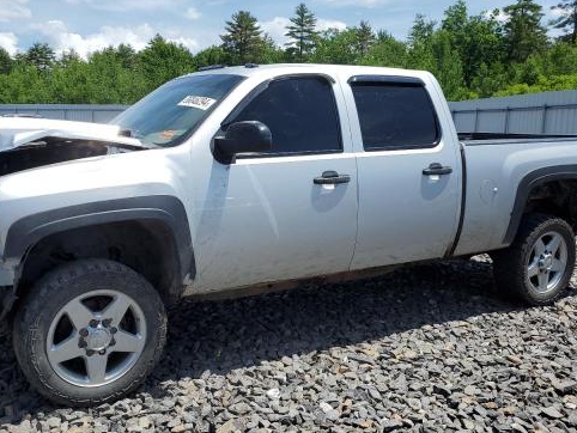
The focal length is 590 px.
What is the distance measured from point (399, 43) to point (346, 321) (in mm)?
64712

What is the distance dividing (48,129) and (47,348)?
1175 millimetres

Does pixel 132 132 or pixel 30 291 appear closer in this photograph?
pixel 30 291

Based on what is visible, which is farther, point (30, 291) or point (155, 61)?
point (155, 61)

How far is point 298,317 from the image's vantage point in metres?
4.72

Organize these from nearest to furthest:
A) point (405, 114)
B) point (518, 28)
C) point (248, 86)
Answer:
point (248, 86), point (405, 114), point (518, 28)

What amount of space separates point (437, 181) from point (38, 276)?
2.81m

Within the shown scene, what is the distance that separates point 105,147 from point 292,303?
227 centimetres

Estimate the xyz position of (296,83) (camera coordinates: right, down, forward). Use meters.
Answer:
(0.05, -0.90, 4.02)

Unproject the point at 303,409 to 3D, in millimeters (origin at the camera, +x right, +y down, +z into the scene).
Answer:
(84, 1099, 3332)

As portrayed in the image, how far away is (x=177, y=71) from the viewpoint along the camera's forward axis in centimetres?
6382

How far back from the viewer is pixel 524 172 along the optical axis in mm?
4867

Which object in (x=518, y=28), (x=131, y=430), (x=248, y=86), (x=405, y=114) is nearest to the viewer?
(x=131, y=430)

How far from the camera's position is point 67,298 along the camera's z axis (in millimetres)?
3059

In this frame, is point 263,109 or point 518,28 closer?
point 263,109

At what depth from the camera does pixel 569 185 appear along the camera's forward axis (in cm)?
538

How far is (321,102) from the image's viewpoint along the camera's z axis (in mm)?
4071

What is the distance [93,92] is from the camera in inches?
2247

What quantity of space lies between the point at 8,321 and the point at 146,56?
72.4m

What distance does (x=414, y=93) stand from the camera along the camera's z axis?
4.62 meters

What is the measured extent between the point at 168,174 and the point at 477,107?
1813 centimetres

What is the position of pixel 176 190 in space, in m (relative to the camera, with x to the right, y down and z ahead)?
(-0.64, -0.15, 3.33)

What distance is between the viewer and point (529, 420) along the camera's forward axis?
3.35 meters
